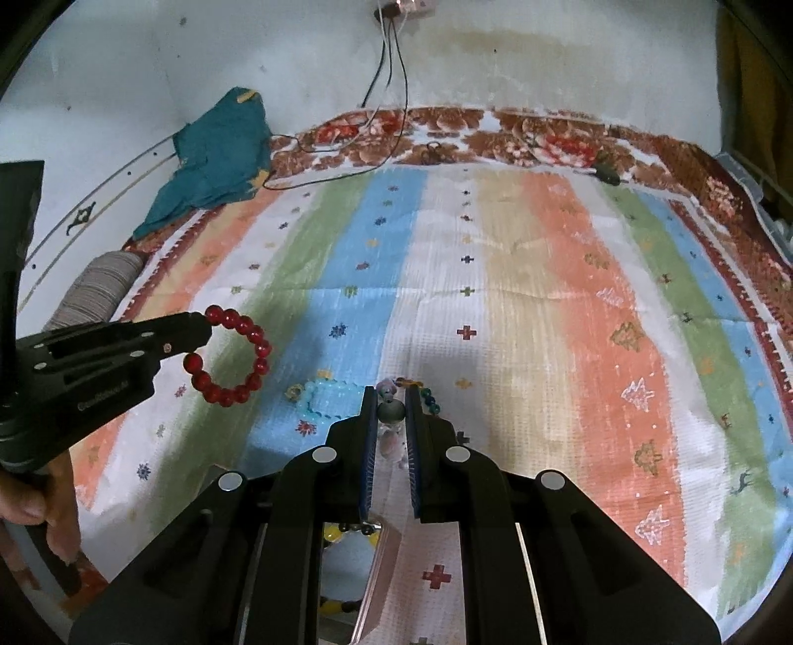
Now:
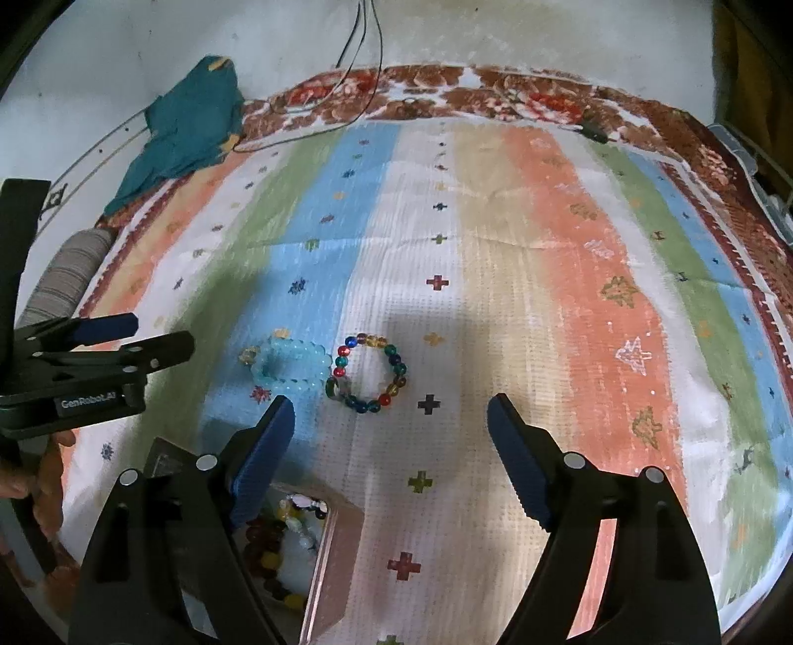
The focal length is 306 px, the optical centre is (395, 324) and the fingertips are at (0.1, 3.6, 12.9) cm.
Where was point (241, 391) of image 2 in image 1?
[286, 424]
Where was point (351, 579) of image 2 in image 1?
[388, 590]
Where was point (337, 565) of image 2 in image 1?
[382, 577]
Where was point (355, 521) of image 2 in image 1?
[395, 539]
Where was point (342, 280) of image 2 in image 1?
[380, 326]
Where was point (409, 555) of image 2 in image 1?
[441, 567]
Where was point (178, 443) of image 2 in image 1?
[224, 467]
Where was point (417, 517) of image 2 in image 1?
[449, 536]
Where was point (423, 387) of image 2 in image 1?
[454, 424]
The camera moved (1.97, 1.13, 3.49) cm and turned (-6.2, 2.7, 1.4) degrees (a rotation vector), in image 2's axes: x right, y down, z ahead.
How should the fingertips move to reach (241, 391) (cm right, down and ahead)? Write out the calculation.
Match in image 1: (286, 424)
Lens distortion: too large to triangulate
Depth by eye: about 24.0 cm
Right of the camera: about -13.6 cm
Down from the camera: about 5.9 cm
Offset = (right, down, depth) - fingertips = (-13.6, 5.9, 24.0) - (0.1, 3.6, 12.9) = (-13.7, 2.3, 11.1) cm
If I closed now, would that point be between the fingertips? no
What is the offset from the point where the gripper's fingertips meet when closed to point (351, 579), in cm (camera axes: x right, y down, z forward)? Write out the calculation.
Match in image 1: (388, 590)
Lens distortion: too large to triangulate
Depth by eye: about 14.2 cm
Right of the camera: about -2.8 cm
Down from the camera: about 16.2 cm
Offset = (right, down, depth) - fingertips = (-2.8, 16.2, 14.2) - (0.1, 3.6, 12.9) = (-2.9, 12.6, 1.3) cm
If I closed now, would that point be between the fingertips? no
